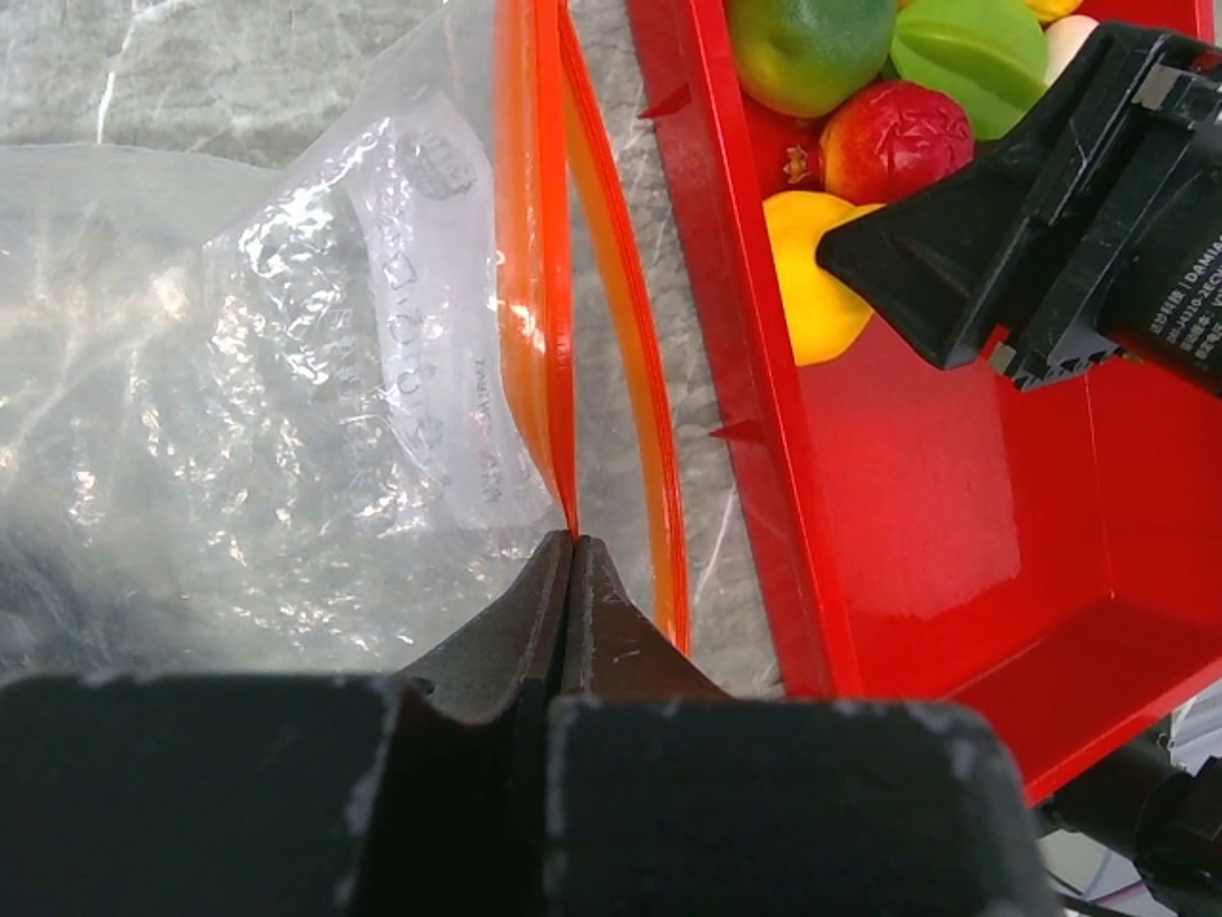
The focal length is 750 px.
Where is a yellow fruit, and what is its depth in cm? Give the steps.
Position in the image: (825, 314)
Edges: (821, 193), (821, 362)
Size in pixels = 362 − 193 = 169 px
Actual size ≈ 7.1 cm
Depth = focal length × actual size / size in pixels = 750 × 7.1 / 169 = 31.5 cm
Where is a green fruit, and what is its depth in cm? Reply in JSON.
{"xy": [978, 52], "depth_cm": 33.0}
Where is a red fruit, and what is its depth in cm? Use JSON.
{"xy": [902, 134], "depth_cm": 31.4}
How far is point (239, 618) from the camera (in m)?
0.291
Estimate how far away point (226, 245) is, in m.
0.276
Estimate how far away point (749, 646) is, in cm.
38.5
